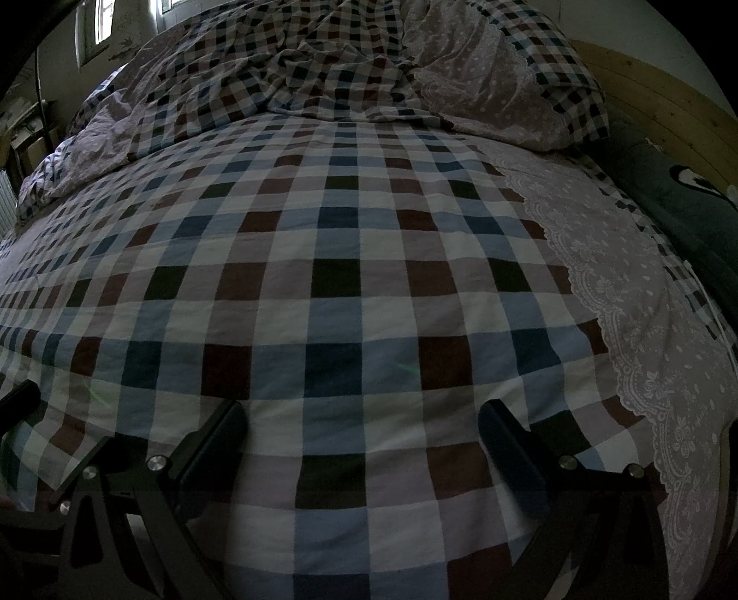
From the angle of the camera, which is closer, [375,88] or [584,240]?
[584,240]

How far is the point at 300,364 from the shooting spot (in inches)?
4.79

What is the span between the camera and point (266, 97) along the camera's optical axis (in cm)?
34.9

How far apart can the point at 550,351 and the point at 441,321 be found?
6.1 centimetres

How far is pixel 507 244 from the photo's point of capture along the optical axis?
168 mm

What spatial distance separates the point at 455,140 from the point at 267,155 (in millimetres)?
221

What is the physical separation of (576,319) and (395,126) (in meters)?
0.328

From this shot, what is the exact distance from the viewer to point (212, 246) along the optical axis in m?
0.153

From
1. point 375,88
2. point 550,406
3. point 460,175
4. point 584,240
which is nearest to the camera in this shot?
point 550,406

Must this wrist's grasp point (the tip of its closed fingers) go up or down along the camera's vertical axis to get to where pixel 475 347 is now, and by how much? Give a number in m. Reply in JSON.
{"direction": "up", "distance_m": 0.024}

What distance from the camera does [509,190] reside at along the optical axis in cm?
21.4

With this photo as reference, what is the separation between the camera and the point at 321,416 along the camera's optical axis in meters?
0.111

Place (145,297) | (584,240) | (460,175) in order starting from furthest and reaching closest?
(460,175), (584,240), (145,297)

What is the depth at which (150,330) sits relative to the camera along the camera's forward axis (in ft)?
0.396

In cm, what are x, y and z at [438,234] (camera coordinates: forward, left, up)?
(17.0, -4.7, 5.5)

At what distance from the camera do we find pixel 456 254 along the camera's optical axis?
6.27 inches

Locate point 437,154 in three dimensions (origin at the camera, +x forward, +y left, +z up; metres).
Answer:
(0.251, -0.076, 0.172)

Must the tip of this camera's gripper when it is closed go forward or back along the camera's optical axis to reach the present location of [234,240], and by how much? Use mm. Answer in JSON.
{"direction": "forward", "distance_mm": 28}

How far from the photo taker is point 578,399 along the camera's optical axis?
0.107 metres

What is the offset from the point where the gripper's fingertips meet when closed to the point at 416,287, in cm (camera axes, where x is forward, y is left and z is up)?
(1.5, -2.6, 5.4)

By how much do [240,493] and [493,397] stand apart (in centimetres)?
11.4

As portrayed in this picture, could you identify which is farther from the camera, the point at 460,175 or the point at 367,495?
the point at 460,175

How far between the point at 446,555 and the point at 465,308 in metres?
0.114

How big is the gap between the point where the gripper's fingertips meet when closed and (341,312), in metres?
0.043

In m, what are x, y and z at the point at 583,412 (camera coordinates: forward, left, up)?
(0.102, -0.106, -0.044)

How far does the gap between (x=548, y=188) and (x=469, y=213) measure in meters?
0.143
